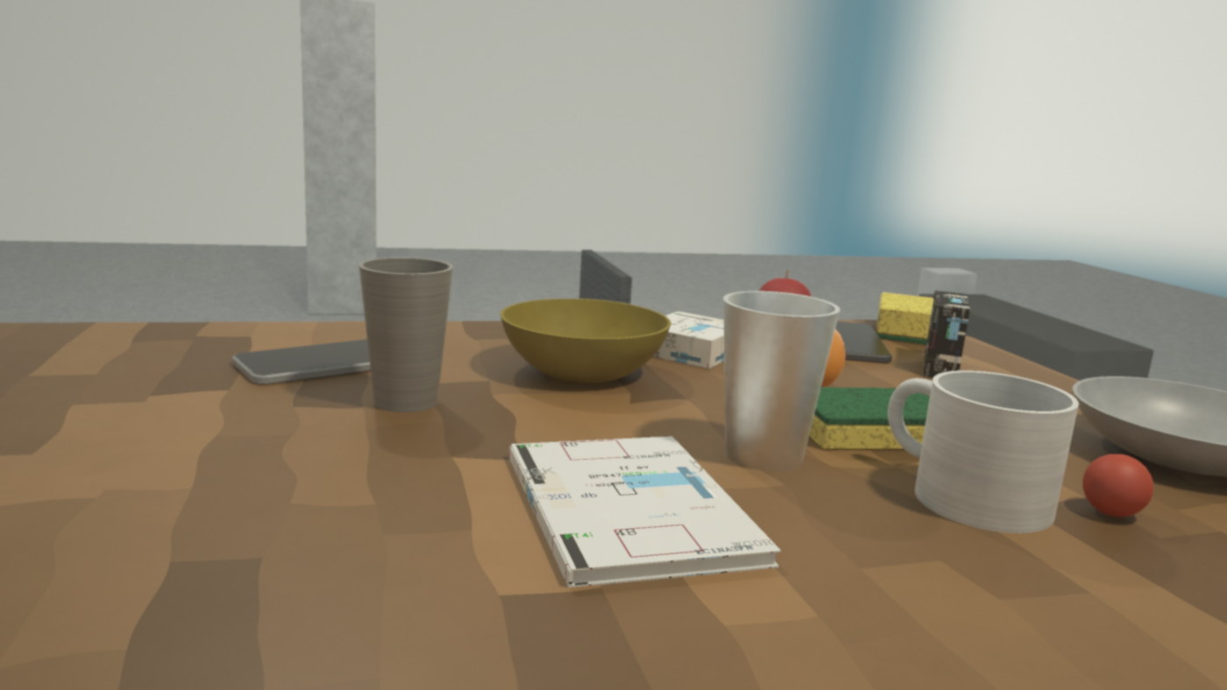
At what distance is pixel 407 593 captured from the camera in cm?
43.5

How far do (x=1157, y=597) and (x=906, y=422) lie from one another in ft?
0.700

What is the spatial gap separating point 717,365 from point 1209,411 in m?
0.413

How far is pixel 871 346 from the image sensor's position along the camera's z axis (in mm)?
939

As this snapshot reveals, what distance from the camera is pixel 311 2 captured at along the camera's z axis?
323.9 cm

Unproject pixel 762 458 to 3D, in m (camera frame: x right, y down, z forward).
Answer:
(0.102, 0.077, 0.610)

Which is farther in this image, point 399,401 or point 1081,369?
point 1081,369

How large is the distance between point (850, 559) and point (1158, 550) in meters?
0.195

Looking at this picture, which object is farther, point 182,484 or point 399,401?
point 399,401

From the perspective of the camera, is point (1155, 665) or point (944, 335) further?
point (944, 335)

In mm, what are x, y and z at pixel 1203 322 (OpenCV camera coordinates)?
(2985, -113, 4523)

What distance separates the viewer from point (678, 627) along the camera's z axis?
0.421 metres

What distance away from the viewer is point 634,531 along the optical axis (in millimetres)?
491

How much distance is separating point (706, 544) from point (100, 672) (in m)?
0.286

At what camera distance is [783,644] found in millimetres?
413

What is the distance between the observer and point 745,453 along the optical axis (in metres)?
0.615

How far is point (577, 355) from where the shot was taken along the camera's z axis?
2.409 ft
